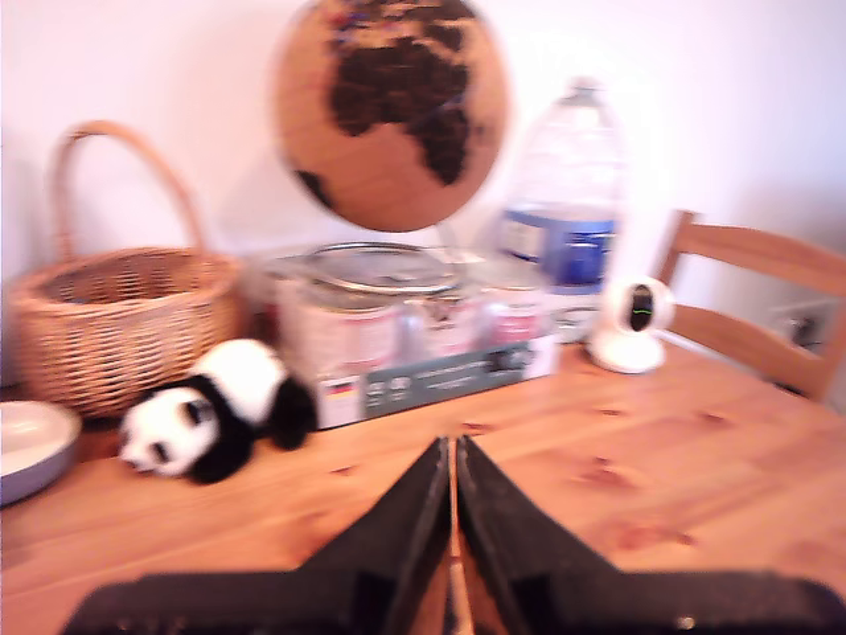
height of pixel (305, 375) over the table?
4.9 cm.
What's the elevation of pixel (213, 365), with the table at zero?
6.8 cm.
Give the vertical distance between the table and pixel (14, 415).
2.7 cm.
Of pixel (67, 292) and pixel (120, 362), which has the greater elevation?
Pixel (67, 292).
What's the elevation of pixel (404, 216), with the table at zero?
19.3 cm.
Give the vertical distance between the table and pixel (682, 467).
0.0 cm.
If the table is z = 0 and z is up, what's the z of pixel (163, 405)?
5.6 cm.
